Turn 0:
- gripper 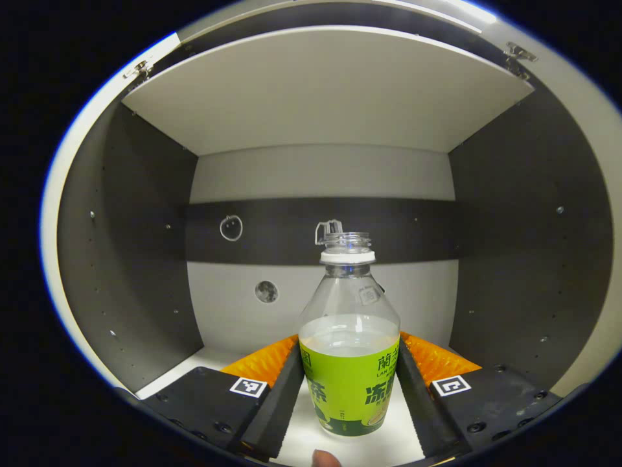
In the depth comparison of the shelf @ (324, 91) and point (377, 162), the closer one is the shelf @ (324, 91).
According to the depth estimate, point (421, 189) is 0.313m from the camera.
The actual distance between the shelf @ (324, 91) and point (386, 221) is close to 0.238m.
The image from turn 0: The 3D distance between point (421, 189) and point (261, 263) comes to 0.306m.
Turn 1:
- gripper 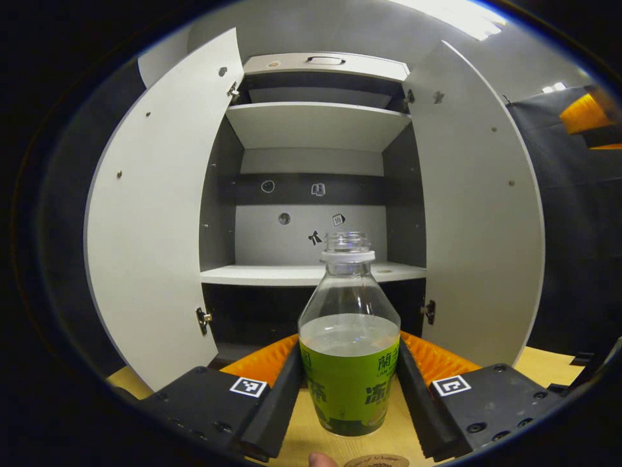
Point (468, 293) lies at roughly 0.249m from the camera.
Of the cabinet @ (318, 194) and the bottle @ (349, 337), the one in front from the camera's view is the bottle.
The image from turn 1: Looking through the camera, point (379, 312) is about 0.096m away.
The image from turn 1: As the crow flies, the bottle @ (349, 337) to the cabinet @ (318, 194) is 0.617m.
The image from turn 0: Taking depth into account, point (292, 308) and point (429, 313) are 0.239m apart.
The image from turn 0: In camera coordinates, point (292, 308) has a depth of 0.321m.
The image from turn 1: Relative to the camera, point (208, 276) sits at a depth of 0.349m.
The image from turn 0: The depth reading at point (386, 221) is 0.314m.
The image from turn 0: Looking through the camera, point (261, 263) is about 0.330m away.
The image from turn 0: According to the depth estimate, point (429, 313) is 0.294m from the camera.
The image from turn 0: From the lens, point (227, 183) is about 0.349m away.
